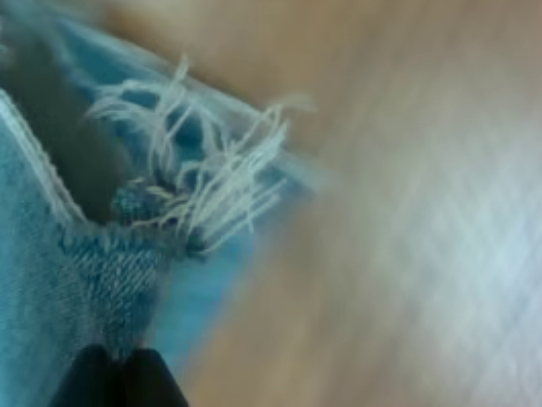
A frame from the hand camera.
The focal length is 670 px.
What's the spatial distance between the point at x=281, y=332 and the point at x=295, y=68, in cm? Leave out the unit. 8.2
Distance, the point at x=299, y=228 to the point at x=385, y=291, in cm? Leave out the unit. 3.3
What's the distance from my viewpoint to the point at x=295, y=68, in cm? Leave out the unit. 19.4
